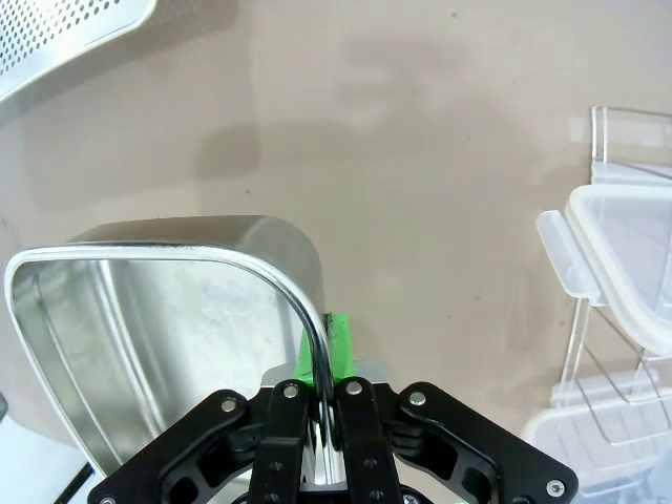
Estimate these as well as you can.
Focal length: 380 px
Quick one: depth of the spot at column 509, row 92, in cm?
Answer: Around 22.9 centimeters
Compute the depth of the spot at column 588, row 424 in camera coordinates. (in cm)
Answer: Around 29.6 centimeters
Distance of the spot at column 588, row 424 relative to the spot at column 465, row 128, in cm?
Answer: Around 30.4 centimeters
Guess how far the spot at column 557, row 47 is from the lens. (in cm)
Answer: Around 21.3 centimeters
i need the depth for the spot at column 243, row 72
(in cm)
Answer: Around 24.8 centimeters
Guess how far the spot at column 376, row 83 is from the lens. (in cm)
Answer: Around 24.0 centimeters
Range to the spot at column 465, row 128, in cm?
Answer: Around 24.1 centimeters
